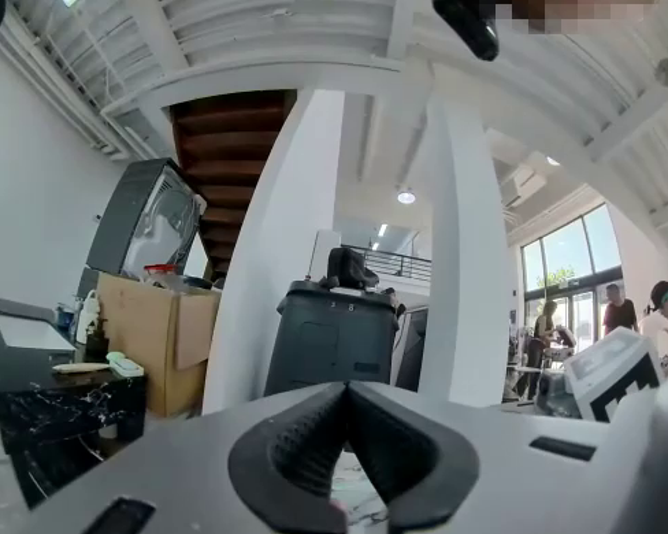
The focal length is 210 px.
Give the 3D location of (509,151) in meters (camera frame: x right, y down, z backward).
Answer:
(3.905, -2.729, -3.474)

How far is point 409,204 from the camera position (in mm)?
5731

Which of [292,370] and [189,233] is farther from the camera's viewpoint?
[189,233]

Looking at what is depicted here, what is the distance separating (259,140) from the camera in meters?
1.657

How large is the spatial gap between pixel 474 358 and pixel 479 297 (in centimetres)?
18.7

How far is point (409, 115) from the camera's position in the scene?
141.50 inches

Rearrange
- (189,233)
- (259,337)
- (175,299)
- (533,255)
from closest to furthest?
(175,299) → (259,337) → (189,233) → (533,255)

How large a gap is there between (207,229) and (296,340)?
2304mm

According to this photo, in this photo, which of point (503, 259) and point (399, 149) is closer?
point (503, 259)

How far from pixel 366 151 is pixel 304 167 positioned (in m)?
4.161

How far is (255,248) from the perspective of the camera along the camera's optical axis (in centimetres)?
86.8

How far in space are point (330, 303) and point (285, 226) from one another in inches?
23.64

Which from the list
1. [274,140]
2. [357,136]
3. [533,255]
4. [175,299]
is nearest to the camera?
[175,299]

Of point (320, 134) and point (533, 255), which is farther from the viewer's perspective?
point (533, 255)

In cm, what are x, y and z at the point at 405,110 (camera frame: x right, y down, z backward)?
(138.3, -316.9, -349.2)

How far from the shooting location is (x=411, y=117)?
3613 mm

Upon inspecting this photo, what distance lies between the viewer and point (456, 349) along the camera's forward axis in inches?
20.04

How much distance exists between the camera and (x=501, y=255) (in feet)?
1.944

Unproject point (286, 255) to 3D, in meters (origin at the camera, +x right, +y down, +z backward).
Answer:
(-0.311, -0.079, -1.348)

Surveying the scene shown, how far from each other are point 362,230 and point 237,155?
4.666 meters

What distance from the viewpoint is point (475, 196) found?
2.177 feet

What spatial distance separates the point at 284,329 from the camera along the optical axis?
873mm

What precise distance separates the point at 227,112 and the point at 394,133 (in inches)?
150.36
